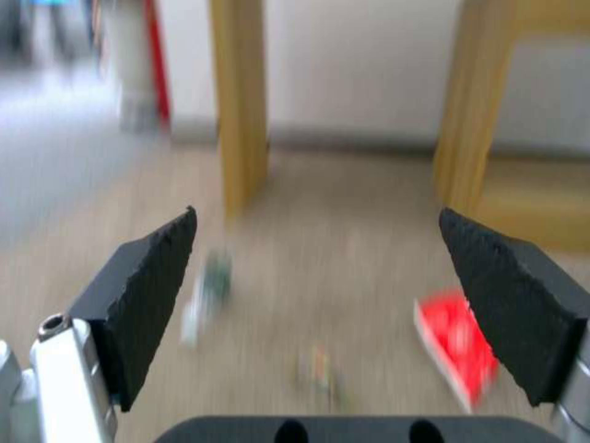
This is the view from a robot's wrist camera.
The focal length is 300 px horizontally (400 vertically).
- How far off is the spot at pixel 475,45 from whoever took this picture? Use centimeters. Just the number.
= 78.8
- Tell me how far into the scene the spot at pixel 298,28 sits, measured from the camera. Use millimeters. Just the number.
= 1250
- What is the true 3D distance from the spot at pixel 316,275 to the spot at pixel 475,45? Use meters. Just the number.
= 0.631
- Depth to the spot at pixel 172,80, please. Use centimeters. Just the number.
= 140.7
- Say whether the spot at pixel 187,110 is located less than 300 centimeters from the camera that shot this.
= Yes
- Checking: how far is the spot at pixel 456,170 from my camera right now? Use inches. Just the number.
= 33.8
